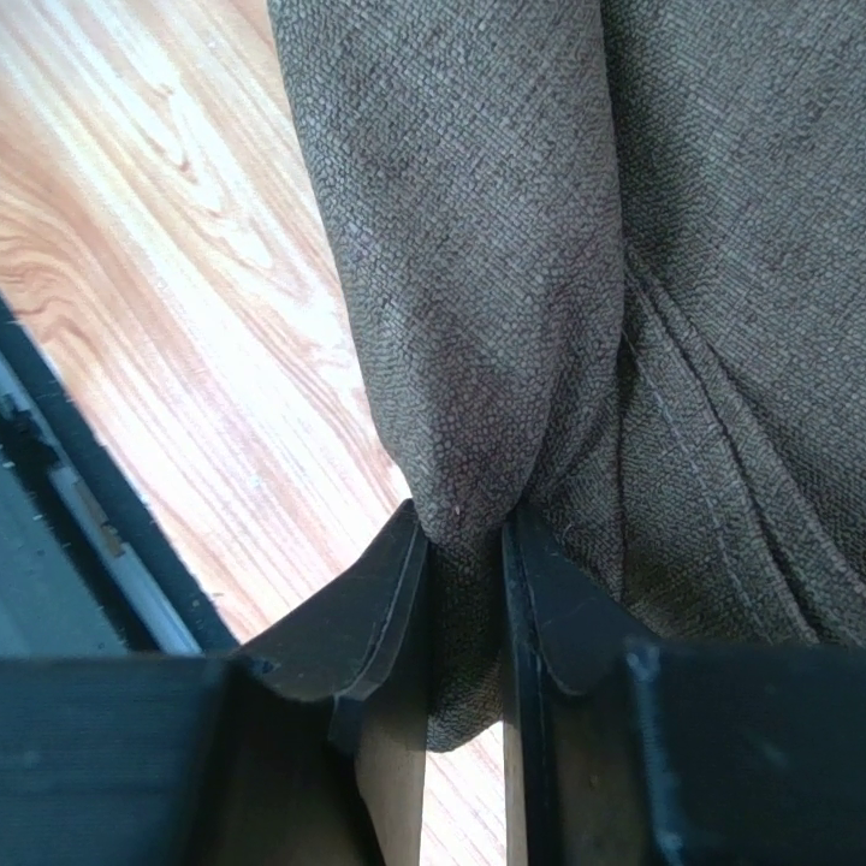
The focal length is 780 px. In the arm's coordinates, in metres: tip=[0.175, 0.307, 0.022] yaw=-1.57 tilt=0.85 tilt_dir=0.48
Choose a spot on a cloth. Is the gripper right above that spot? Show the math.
Cloth: at (793, 256)
Spot straight below the gripper: (489, 505)
Gap right in the picture ~ 0.056 m
Gap up in the picture ~ 0.048 m
Picture right, in the arm's axes = (cos(yaw), sin(yaw)) = (cos(-1.57), sin(-1.57)) = (0.001, -1.000)
Picture up, in the arm's axes = (-sin(yaw), cos(yaw)) = (1.000, 0.001)
Move = gap right * picture right + gap up * picture up = 0.056 * (0.001, -1.000) + 0.048 * (1.000, 0.001) = (0.048, -0.056) m
New position = tip + move = (0.175, 0.307) + (0.048, -0.056) = (0.223, 0.251) m
Length of the move = sqrt(0.048**2 + (-0.056)**2) = 0.074 m
Lined up (within 0.02 m)? 0.074 >= 0.02, so no
